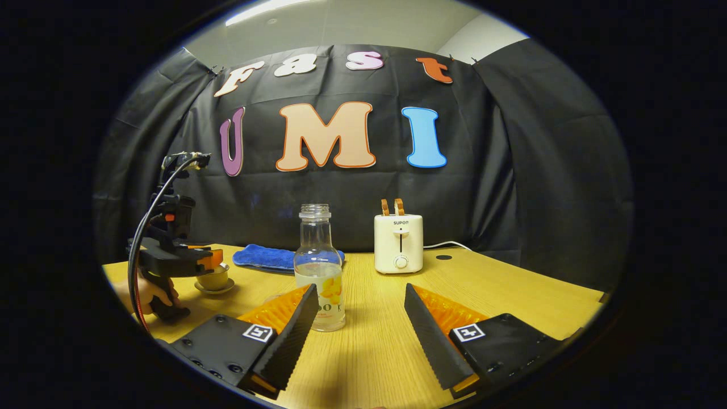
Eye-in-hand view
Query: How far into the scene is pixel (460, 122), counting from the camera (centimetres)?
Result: About 63.4 centimetres.
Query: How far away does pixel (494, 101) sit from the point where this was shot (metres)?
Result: Approximately 0.603 metres.
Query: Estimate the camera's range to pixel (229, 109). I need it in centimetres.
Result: It's 55.6 centimetres away.
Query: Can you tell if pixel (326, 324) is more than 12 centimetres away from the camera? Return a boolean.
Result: true
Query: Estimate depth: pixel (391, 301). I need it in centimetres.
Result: Depth: 29.9 centimetres.
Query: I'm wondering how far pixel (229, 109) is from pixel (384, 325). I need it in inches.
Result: approx 41.6 inches
